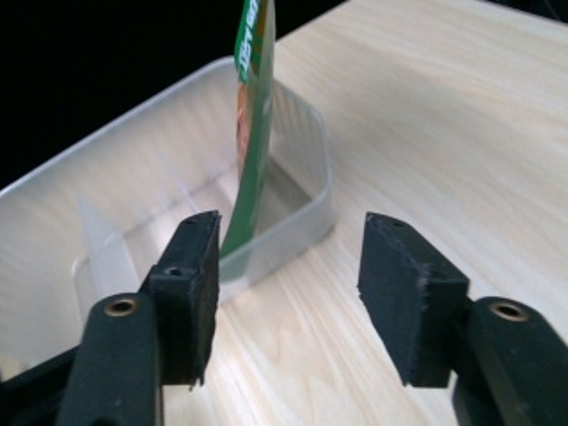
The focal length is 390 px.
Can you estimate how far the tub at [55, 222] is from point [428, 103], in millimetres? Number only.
336
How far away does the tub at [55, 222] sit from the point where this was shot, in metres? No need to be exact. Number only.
0.31
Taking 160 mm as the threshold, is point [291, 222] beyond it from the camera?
yes
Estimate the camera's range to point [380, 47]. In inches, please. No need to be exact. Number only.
17
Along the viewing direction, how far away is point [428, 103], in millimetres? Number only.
349
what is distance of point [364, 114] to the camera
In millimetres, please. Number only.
363
